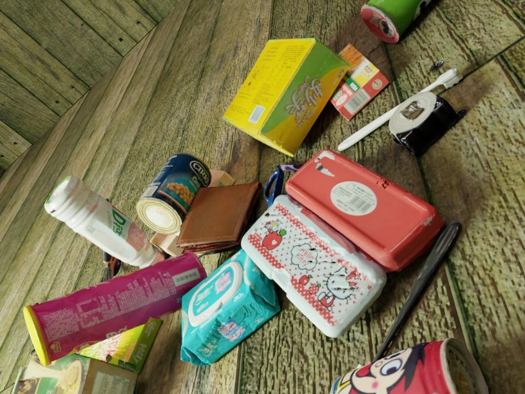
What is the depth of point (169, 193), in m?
0.859
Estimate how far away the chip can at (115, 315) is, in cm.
72.1
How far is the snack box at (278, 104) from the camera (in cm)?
90.8
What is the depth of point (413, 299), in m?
0.503
